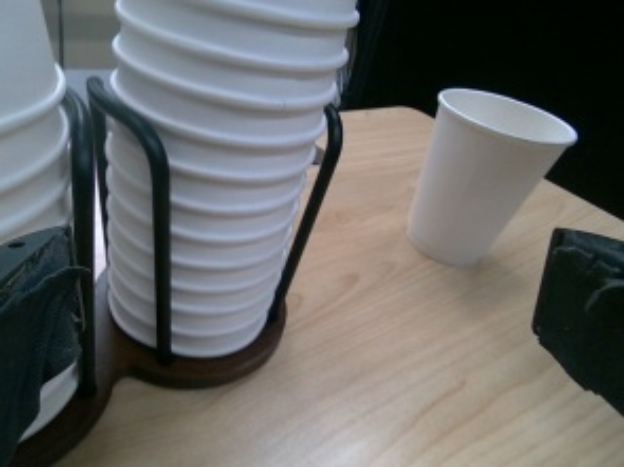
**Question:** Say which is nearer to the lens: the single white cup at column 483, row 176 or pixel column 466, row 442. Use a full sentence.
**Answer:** Between pixel column 466, row 442 and the single white cup at column 483, row 176, the nearer to the camera turns out to be pixel column 466, row 442.

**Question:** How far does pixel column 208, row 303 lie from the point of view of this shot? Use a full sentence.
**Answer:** Pixel column 208, row 303 is at a depth of 19.9 cm.

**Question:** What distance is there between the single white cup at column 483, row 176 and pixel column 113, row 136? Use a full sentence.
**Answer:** The straight-line distance between the single white cup at column 483, row 176 and pixel column 113, row 136 is 23.3 cm.

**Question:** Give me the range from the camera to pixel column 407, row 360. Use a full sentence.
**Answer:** Pixel column 407, row 360 sits 26.8 cm from the camera.

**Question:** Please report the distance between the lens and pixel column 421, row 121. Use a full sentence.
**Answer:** Pixel column 421, row 121 sits 62.2 cm from the camera.

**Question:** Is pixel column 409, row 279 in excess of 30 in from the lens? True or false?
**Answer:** False

